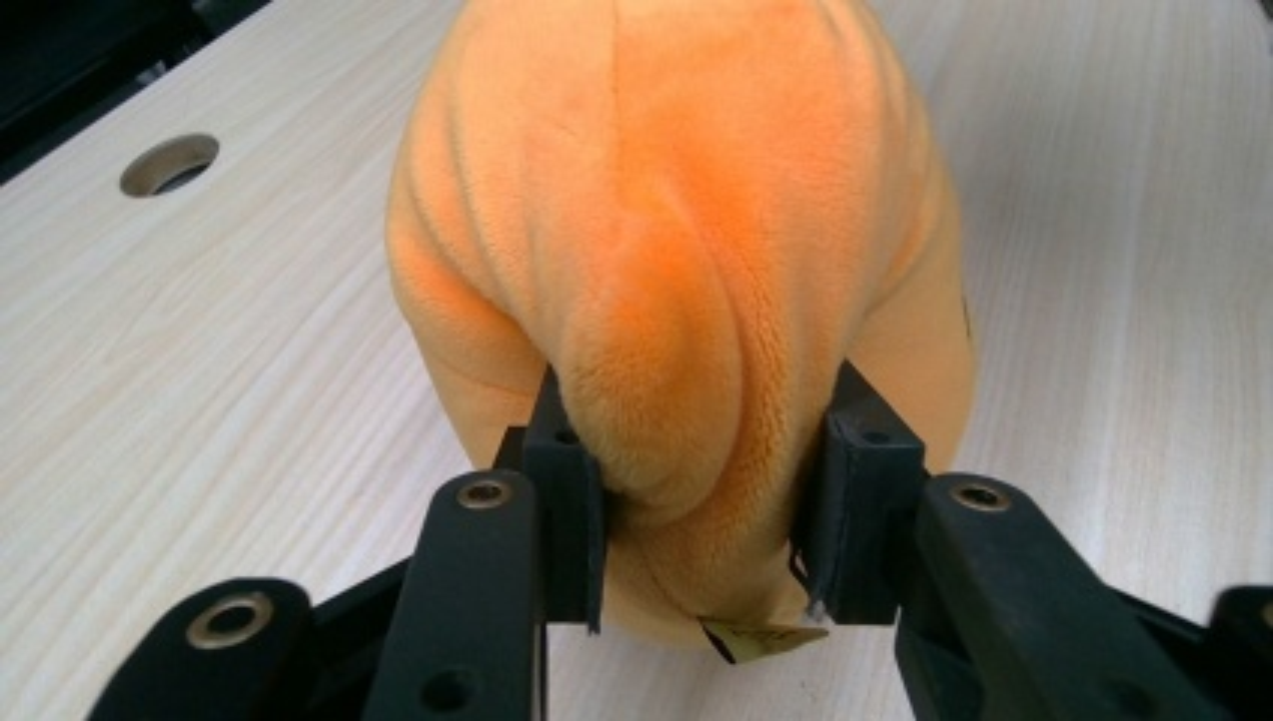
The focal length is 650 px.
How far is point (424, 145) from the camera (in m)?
0.09
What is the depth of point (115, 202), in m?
0.31
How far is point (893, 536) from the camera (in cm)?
7.8
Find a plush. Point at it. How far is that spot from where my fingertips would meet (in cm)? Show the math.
Where the fingertips would meet: pixel (692, 404), depth ≈ 11.4 cm
Plush: pixel (674, 232), depth ≈ 7.5 cm
Ahead = object depth - fingertip depth = 7.5 - 11.4 = -3.9 cm
Right of the fingertips ≈ -0.5 cm
Down from the fingertips ≈ -2.2 cm
Distance = sqrt(ahead^2 + right^2 + down^2) = sqrt((-3.9)^2 + (-0.5)^2 + (-2.2)^2) = 4.5 cm
